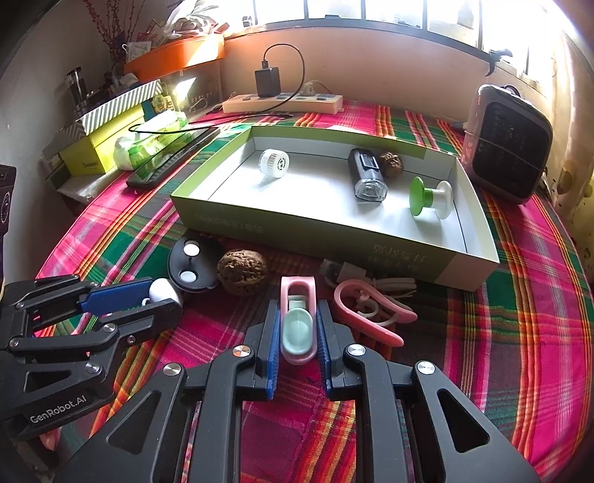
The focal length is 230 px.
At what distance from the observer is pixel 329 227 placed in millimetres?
128

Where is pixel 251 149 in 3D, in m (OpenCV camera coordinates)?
(-0.053, -0.122, 0.256)

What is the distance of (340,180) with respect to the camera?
212 mm

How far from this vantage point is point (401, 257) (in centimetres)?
12.6

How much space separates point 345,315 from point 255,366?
5.7 cm

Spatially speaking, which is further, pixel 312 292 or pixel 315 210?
pixel 315 210

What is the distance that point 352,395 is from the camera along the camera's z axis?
0.216 feet

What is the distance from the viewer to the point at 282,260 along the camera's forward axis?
0.516 ft

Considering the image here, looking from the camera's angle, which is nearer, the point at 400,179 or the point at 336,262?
the point at 336,262

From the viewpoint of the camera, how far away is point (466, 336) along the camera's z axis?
0.109 metres

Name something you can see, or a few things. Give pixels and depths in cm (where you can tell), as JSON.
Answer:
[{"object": "green box", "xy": [297, 227], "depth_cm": 13.7}, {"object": "black oval disc", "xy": [191, 264], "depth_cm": 13.7}, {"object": "white cable", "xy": [392, 286]}, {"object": "mint-green insert", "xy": [297, 327], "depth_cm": 10.1}, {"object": "green knob", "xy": [423, 195], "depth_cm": 15.4}, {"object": "black torch", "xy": [366, 178], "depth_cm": 17.8}]

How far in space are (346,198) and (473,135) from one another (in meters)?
0.180

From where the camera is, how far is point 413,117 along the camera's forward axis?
0.377 meters

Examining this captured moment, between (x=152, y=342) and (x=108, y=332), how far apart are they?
0.053m

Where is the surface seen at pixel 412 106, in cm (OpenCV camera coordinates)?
(27.2, -33.1, 40.2)

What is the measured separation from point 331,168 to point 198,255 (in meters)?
0.159

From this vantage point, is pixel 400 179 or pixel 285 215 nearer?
pixel 285 215

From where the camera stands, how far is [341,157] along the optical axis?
9.36 inches
